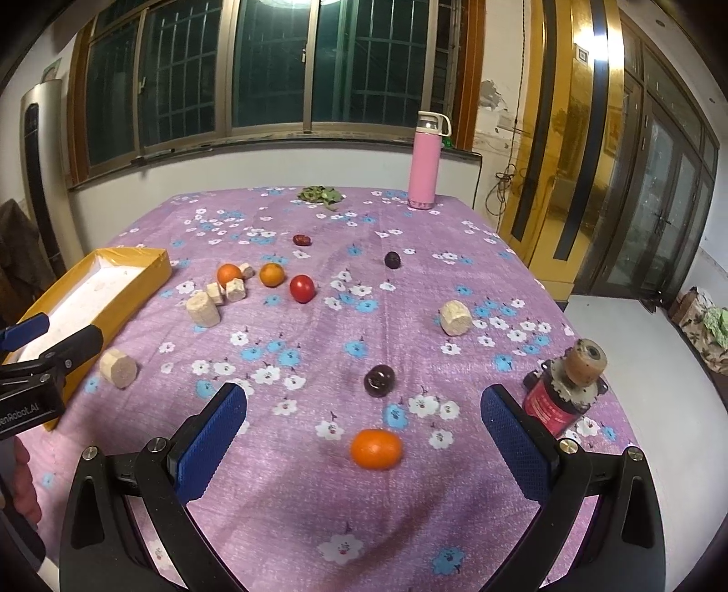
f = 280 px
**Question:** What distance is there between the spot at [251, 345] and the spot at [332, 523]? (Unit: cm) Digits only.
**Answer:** 18.2

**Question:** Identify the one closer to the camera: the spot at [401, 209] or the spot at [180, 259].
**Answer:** spot at [180, 259]

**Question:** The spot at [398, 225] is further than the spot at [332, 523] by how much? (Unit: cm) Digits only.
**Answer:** 40.1

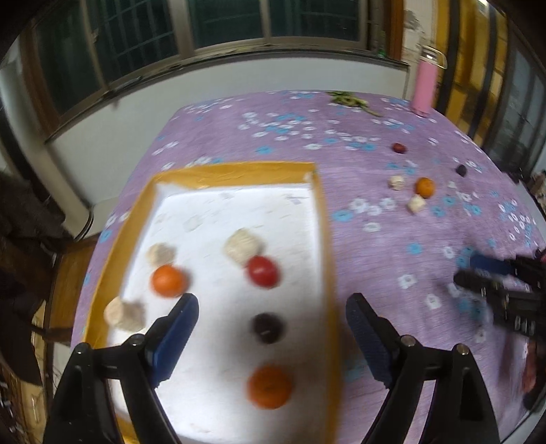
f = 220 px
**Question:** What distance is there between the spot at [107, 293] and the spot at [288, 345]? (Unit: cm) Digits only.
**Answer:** 19.2

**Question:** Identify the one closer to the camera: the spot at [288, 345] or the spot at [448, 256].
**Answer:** spot at [288, 345]

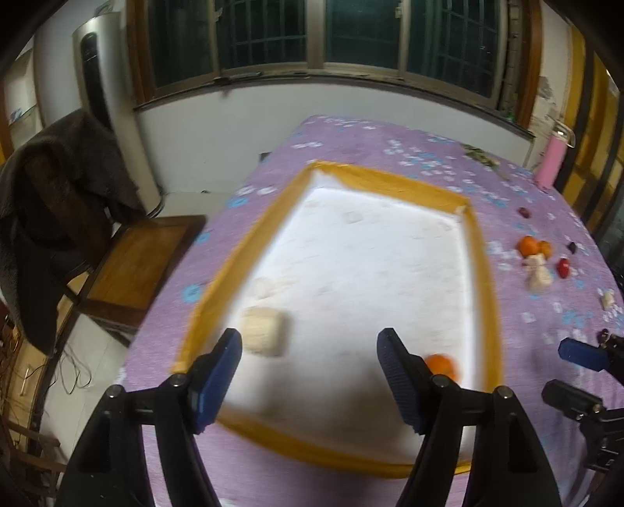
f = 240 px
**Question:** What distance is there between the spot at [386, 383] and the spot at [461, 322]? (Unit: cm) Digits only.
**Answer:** 9.8

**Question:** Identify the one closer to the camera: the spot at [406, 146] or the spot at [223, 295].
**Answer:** spot at [223, 295]

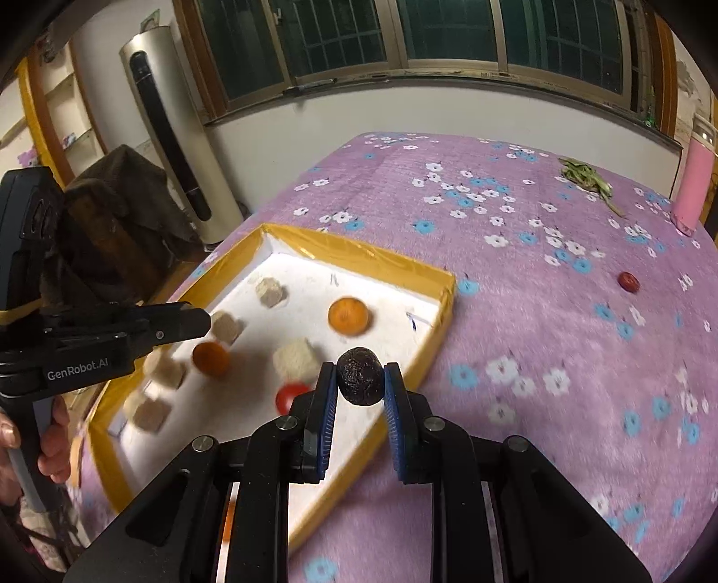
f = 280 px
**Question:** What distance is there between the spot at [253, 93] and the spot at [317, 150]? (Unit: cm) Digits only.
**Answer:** 61.7

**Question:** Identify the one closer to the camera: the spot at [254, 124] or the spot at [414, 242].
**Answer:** spot at [414, 242]

